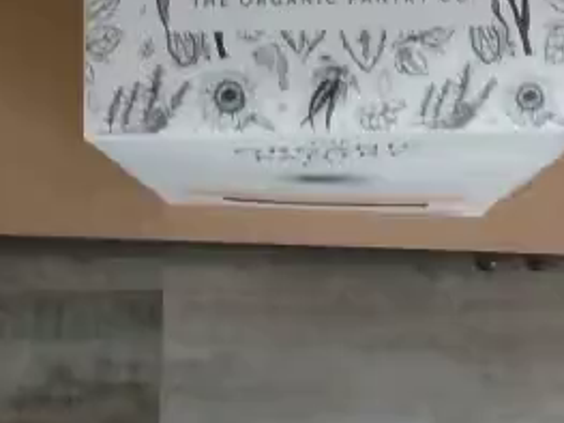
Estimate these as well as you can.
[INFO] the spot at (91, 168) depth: 19.3 inches.
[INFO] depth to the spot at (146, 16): 12.1 inches.
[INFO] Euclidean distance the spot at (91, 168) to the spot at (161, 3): 7.6 inches.
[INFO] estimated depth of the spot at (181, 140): 12.2 inches.
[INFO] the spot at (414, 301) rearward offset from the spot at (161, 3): 9.8 inches.
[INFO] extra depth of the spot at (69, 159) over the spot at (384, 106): 7.3 inches.
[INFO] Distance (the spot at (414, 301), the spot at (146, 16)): 10.9 inches.
